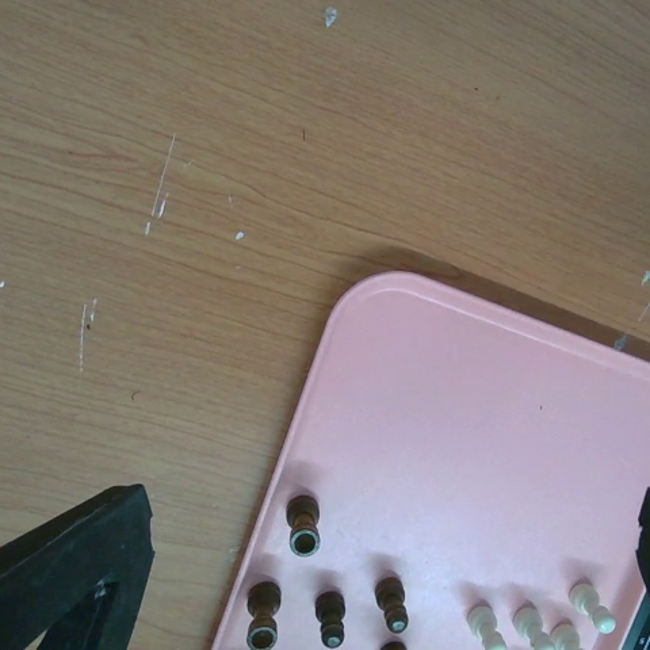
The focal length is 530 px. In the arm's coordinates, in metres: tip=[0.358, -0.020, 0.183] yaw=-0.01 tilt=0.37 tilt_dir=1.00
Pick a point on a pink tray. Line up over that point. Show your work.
Pink tray: at (480, 447)
Going straight down, the gripper lands at: (327, 358)
Gap right in the image ≈ 0.080 m
Gap up in the image ≈ -0.051 m
Image right, in the arm's axes = (cos(yaw), sin(yaw)) = (cos(-0.01), sin(-0.01)) = (1.000, -0.010)
Image up, in the arm's axes = (-sin(yaw), cos(yaw)) = (0.010, 1.000)
Move = gap right · image right + gap up · image up = 0.080 · (1.000, -0.010) + (-0.051) · (0.010, 1.000) = (0.079, -0.052) m
Target = tip + move = (0.358, -0.020) + (0.079, -0.052) = (0.437, -0.072) m
Distance to move = √(0.079² + (-0.052)²) = 0.095 m
Already lined up (within 0.02 m)? 0.095 ≥ 0.02, so no
